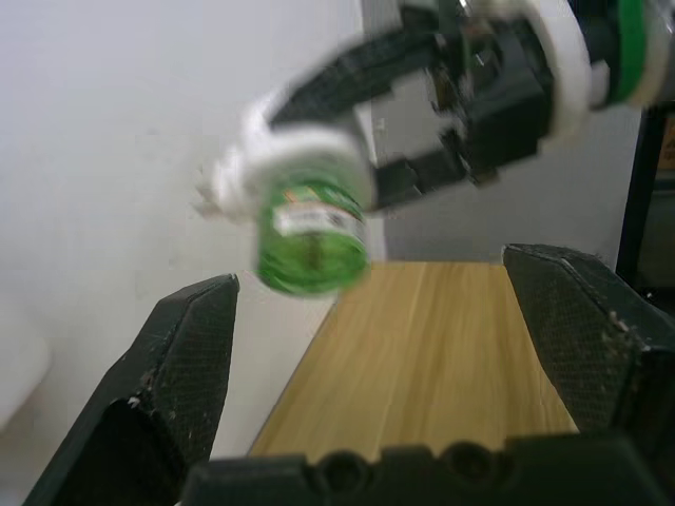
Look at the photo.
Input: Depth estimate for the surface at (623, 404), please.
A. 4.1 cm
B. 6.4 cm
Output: B
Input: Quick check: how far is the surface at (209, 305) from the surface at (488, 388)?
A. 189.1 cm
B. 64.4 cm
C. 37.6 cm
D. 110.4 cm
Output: C
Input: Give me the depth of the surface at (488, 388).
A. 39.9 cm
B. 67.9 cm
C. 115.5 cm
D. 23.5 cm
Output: A
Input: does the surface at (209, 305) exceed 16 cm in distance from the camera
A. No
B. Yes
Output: A
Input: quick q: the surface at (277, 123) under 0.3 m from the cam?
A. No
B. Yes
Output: B
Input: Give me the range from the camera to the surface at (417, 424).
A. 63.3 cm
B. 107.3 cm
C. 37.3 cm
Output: C
